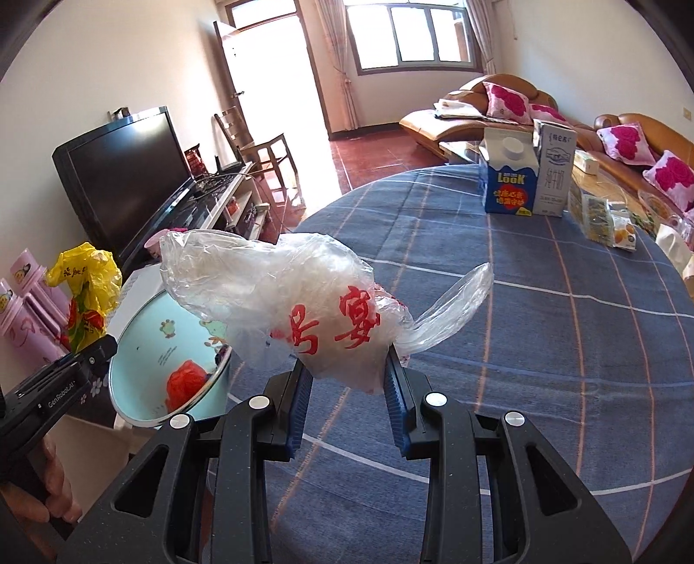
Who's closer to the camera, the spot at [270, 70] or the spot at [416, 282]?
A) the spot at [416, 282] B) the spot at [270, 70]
A
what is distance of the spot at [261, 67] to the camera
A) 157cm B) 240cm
B
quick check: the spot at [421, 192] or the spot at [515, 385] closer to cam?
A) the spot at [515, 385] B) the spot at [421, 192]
A
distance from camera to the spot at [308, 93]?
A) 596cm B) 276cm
B
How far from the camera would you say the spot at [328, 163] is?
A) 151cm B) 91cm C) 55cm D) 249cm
D
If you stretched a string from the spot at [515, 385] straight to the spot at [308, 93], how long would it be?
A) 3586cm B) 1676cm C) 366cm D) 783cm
C
